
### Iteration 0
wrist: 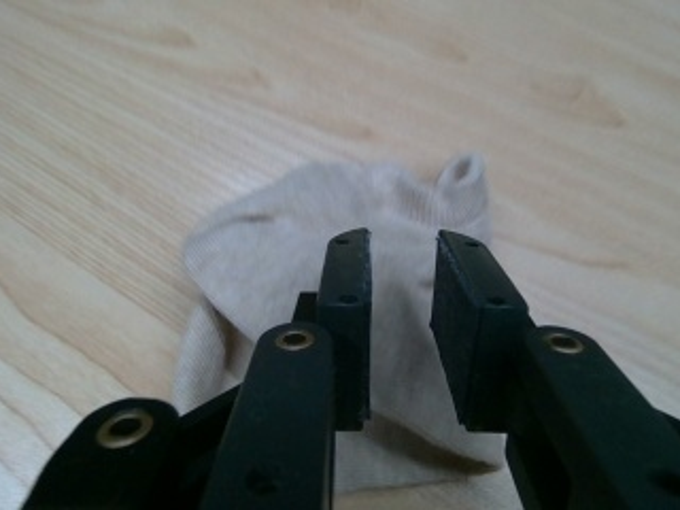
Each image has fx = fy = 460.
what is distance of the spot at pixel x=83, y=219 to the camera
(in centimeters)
15.0 cm.


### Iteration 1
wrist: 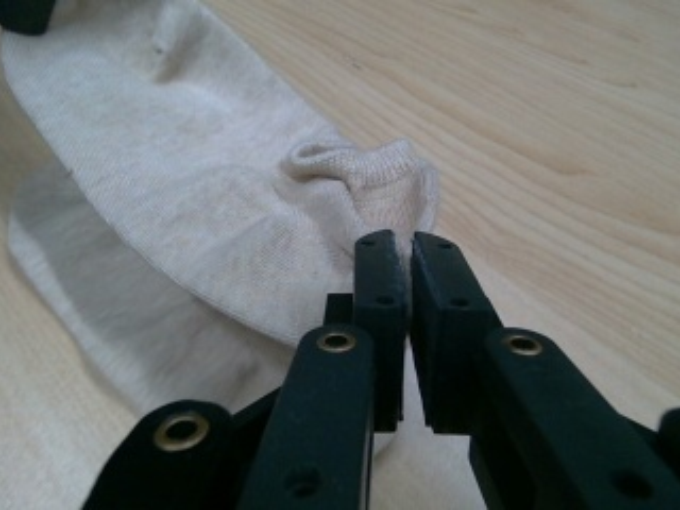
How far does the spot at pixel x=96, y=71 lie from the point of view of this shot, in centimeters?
16.3 cm.


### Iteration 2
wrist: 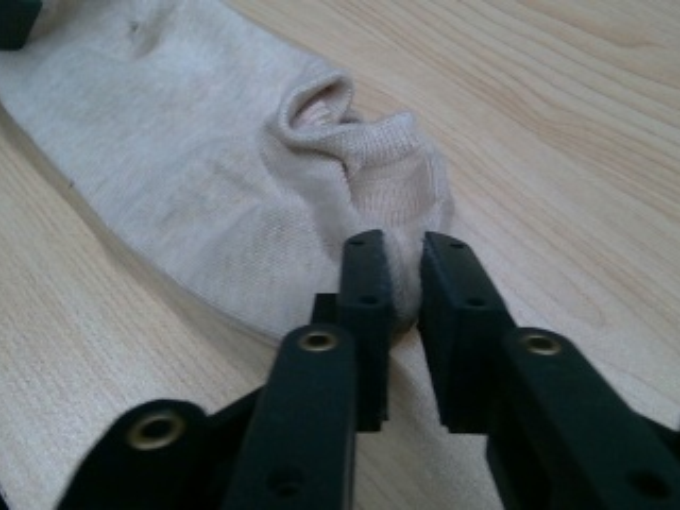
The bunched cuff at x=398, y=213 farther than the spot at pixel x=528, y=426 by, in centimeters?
6.0 cm.


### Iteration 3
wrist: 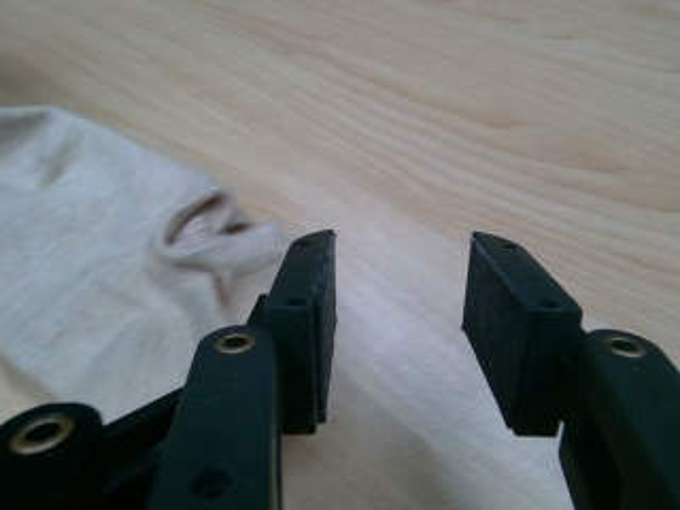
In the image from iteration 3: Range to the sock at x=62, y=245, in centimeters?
17.2 cm.

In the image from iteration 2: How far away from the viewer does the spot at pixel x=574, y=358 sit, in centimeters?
6.3 cm.

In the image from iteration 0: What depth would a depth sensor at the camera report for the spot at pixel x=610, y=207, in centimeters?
15.6 cm.

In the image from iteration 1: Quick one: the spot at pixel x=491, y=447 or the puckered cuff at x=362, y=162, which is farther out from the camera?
The puckered cuff at x=362, y=162.

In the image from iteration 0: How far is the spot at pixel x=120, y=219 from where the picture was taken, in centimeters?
15.0 cm.

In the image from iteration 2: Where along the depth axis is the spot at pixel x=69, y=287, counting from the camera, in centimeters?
13.4 cm.

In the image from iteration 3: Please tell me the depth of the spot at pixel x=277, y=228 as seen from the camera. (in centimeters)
16.5 cm.

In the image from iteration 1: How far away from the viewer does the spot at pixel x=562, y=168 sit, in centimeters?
21.8 cm.

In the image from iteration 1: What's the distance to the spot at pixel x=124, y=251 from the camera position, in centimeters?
17.1 cm.

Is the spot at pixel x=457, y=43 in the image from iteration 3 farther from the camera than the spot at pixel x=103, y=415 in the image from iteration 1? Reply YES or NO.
YES.

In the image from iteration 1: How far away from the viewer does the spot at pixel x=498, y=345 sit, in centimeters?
6.8 cm.

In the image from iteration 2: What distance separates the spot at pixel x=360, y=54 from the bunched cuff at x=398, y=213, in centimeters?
9.9 cm.

